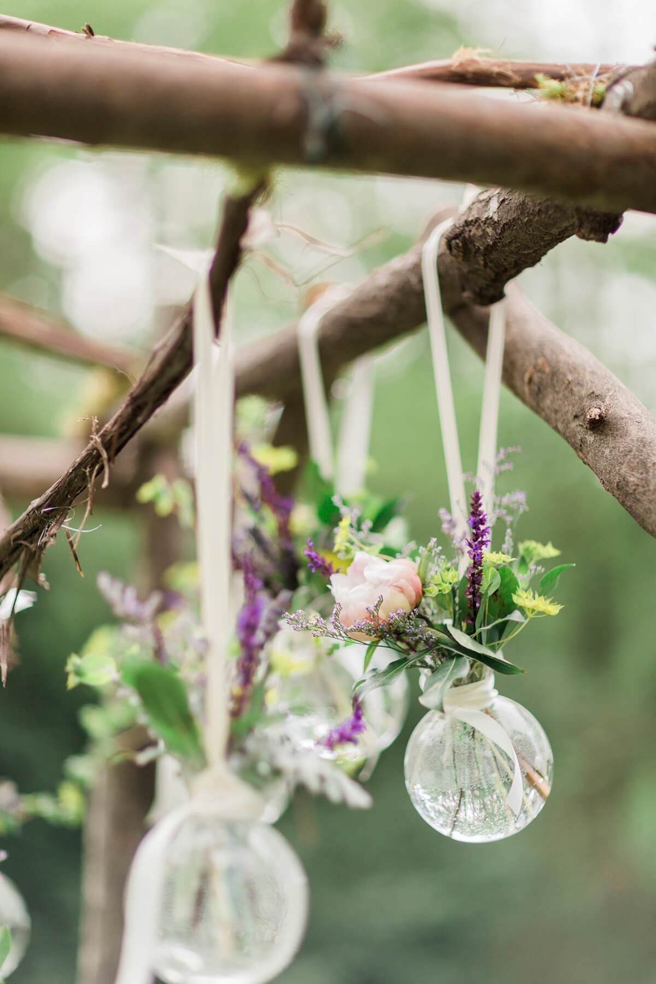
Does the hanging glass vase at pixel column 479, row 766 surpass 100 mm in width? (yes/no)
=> no
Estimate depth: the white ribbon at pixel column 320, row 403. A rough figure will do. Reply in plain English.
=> Measured from the camera, the white ribbon at pixel column 320, row 403 is 645 mm away.
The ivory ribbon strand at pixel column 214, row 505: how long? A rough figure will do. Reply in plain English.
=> In real life, the ivory ribbon strand at pixel column 214, row 505 is about 252 mm long.
